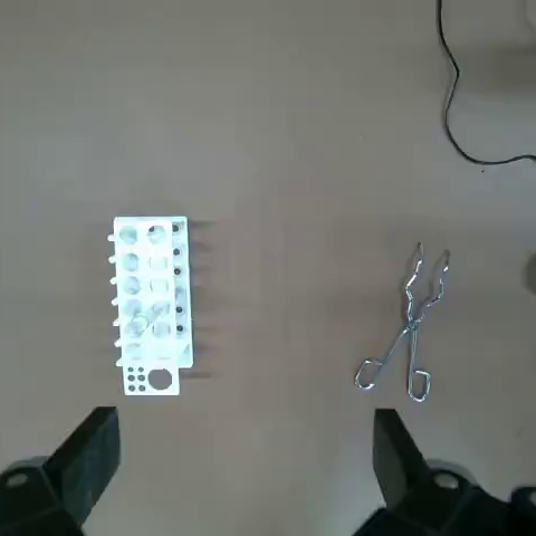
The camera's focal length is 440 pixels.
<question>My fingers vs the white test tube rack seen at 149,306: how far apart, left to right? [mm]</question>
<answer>Estimate: 149mm left.</answer>
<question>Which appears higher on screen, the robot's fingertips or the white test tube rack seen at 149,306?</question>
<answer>In the image, the white test tube rack seen at 149,306 appears higher than the robot's fingertips.</answer>
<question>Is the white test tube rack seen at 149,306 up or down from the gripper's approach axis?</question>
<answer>Move down.</answer>
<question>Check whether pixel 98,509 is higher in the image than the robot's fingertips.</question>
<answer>No.</answer>
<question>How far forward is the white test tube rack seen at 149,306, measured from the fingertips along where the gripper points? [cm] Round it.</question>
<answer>About 37cm along the axis.</answer>
